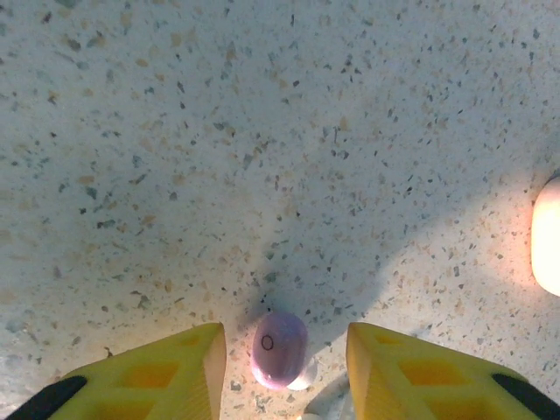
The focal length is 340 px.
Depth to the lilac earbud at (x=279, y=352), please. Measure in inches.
3.7 in.

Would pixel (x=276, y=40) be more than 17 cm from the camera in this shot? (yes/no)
No.

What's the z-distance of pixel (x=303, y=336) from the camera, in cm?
9.9 cm.

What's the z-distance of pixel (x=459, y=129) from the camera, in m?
0.132 m.

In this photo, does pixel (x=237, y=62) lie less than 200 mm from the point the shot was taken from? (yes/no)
Yes.

